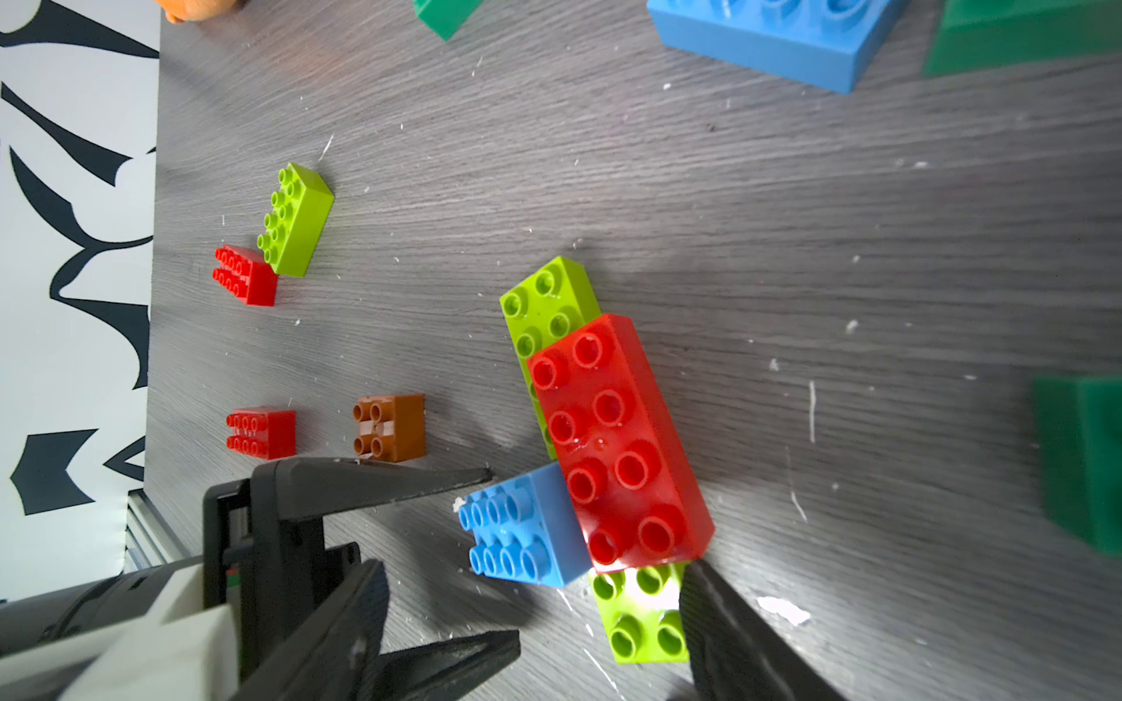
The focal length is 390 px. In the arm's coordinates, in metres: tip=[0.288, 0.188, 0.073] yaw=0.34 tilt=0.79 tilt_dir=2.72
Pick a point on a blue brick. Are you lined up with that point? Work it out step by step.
Blue brick: pixel (520, 517)
Where the gripper would land if lowered straight down: (588, 545)
Offset right in the image ≈ -0.022 m
Offset up in the image ≈ 0.005 m
Image right, in the arm's axes = (cos(yaw), sin(yaw)) = (cos(0.34), sin(0.34)) = (0.943, 0.333)
Image up, in the arm's axes = (-sin(yaw), cos(yaw)) = (-0.333, 0.943)
Move = offset right × image right + offset up × image up = -0.022 × (0.943, 0.333) + 0.005 × (-0.333, 0.943) = (-0.022, -0.003) m
New position = tip + move = (0.288, 0.188) + (-0.022, -0.003) = (0.266, 0.185) m
Distance to move = √((-0.022)² + (-0.003)²) = 0.022 m
Lined up (within 0.02 m)? 0.022 ≥ 0.02, so no
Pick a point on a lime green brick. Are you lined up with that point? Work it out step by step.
Lime green brick: pixel (301, 200)
Where the gripper would land if lowered straight down: (588, 545)
Offset right in the image ≈ -0.222 m
Offset up in the image ≈ 0.151 m
Image right, in the arm's axes = (cos(yaw), sin(yaw)) = (cos(0.34), sin(0.34)) = (0.943, 0.333)
Image up, in the arm's axes = (-sin(yaw), cos(yaw)) = (-0.333, 0.943)
Move = offset right × image right + offset up × image up = -0.222 × (0.943, 0.333) + 0.151 × (-0.333, 0.943) = (-0.260, 0.068) m
New position = tip + move = (0.288, 0.188) + (-0.260, 0.068) = (0.028, 0.256) m
Distance to move = √((-0.260)² + 0.068²) = 0.269 m
Lined up (within 0.02 m)? 0.269 ≥ 0.02, so no
